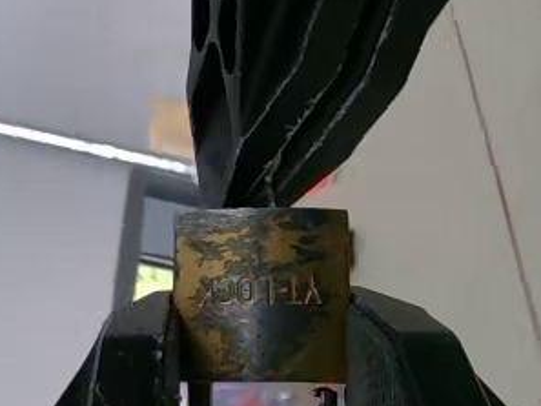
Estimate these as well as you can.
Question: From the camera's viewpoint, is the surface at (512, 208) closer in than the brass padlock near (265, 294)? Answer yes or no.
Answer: No.

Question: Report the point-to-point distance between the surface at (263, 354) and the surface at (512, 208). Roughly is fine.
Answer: 25 centimetres.

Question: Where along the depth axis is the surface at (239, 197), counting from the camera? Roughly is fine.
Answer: 10 centimetres.

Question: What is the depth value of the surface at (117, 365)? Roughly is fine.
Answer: 7 centimetres.

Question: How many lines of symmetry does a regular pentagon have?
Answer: A regular pentagon has five lines of symmetry.

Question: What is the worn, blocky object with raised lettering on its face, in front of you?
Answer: It looks like a padlock.

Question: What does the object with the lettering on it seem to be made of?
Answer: Worn metal, probably brass

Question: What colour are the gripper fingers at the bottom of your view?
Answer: Black

